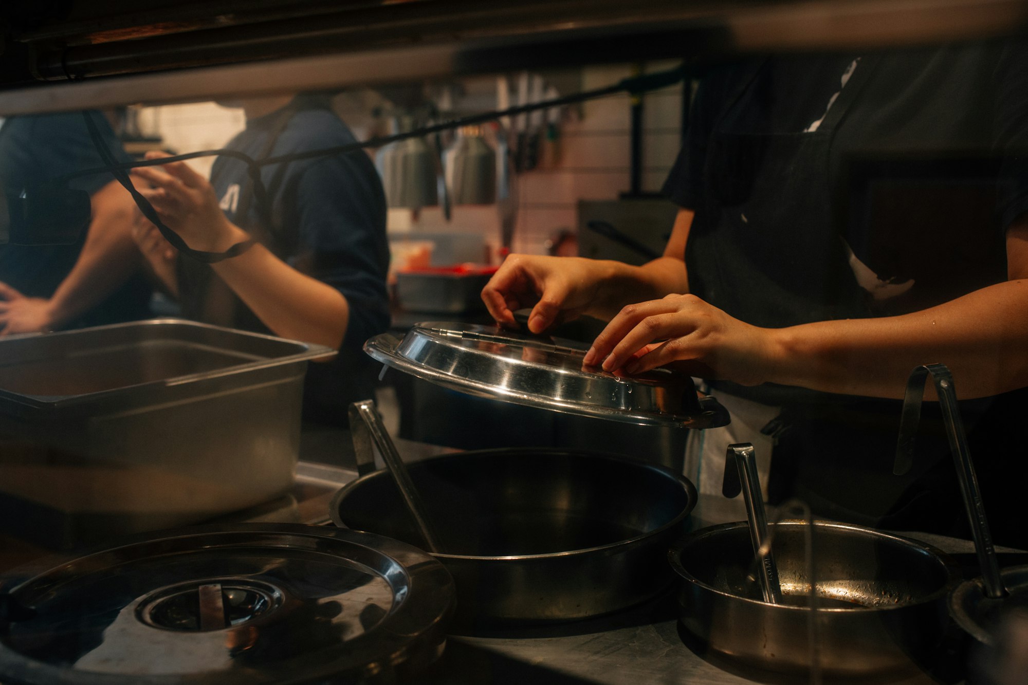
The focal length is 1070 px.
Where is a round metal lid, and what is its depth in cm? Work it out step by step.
Location: (543, 374)
Edge pixels: (370, 340), (728, 418)
Size in pixels = √((728 − 370)² + (418 − 340)²) = 366 px
True size ≈ 25.8 cm
Depth = focal length × true size / size in pixels = 1070 × 25.8 / 366 = 75.4 cm
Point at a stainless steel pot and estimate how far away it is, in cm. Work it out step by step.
Location: (534, 530)
Edge pixels: (331, 511), (673, 539)
Size in pixels = √((673 − 331)² + (539 − 511)²) = 343 px
True size ≈ 28.0 cm
Depth = focal length × true size / size in pixels = 1070 × 28.0 / 343 = 87.3 cm
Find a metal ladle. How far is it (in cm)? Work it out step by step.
Location: (754, 512)
Edge pixels: (734, 444), (775, 603)
Size in pixels = √((775 − 734)² + (603 − 444)²) = 164 px
True size ≈ 10.9 cm
Depth = focal length × true size / size in pixels = 1070 × 10.9 / 164 = 71.1 cm
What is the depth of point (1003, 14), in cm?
56.5
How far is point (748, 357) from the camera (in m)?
0.786
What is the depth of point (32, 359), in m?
1.004
